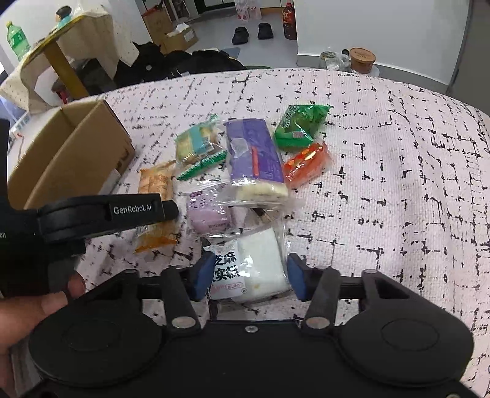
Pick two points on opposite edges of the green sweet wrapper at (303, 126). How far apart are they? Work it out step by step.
True size ≈ 3.6 cm
Endpoints: (283, 116), (316, 133)
Size in pixels = √((316 - 283)² + (133 - 116)²) = 37 px
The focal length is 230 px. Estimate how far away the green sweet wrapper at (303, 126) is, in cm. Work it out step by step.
Distance = focal length × true size / size in pixels = 230 × 3.6 / 37 = 22.4 cm
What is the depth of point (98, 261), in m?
0.209
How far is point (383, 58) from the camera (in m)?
0.890
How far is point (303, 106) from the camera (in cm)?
21.0
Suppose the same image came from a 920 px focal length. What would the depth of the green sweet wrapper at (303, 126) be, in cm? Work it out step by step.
Distance = focal length × true size / size in pixels = 920 × 3.6 / 37 = 89.5 cm
